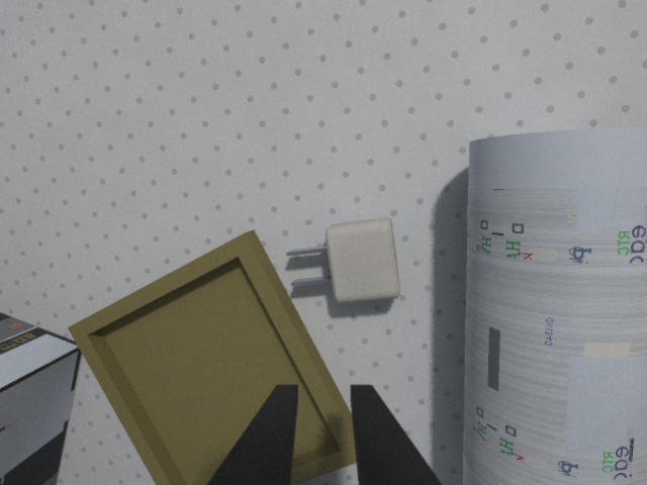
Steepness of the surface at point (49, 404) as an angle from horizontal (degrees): 90°
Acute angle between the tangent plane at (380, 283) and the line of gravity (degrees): 90°
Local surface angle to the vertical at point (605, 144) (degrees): 87°
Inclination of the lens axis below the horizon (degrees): 77°
